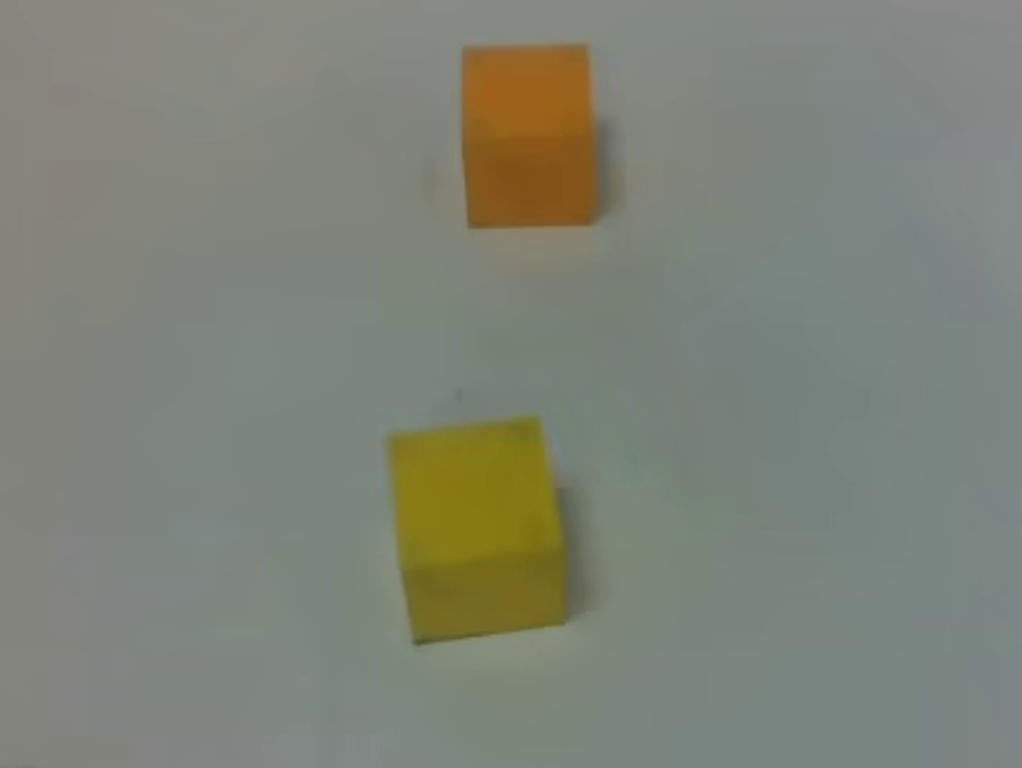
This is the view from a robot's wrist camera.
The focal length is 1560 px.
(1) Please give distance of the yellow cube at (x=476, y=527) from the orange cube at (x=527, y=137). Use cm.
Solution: 14.3 centimetres
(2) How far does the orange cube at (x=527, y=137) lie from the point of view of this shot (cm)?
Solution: 46.9 centimetres
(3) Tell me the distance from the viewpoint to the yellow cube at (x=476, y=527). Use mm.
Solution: 382 millimetres
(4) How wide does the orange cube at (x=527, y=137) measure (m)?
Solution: 0.040 metres
